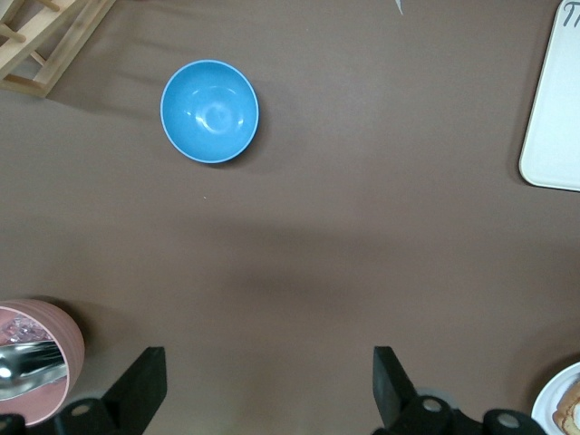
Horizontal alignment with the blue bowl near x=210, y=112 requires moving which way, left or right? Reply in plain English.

The blue bowl is positioned to the gripper's left.

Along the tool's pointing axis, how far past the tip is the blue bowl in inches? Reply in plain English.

The approach depth from the fingertips to the blue bowl is about 14.4 in.

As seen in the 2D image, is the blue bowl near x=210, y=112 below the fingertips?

No.

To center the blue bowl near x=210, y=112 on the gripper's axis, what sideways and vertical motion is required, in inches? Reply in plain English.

Aligning the claw with the blue bowl near x=210, y=112 in gripper coordinates takes 4.3 in to the left and 7.5 in up.

